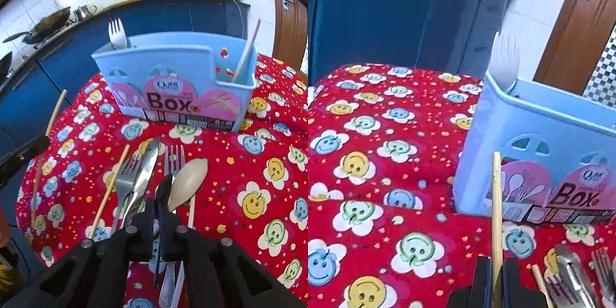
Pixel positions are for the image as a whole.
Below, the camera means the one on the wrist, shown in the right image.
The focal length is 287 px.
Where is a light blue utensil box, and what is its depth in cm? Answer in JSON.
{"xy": [552, 148], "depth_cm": 21.5}
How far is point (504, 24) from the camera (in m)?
1.469
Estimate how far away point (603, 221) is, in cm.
31.2
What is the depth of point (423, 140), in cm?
30.5
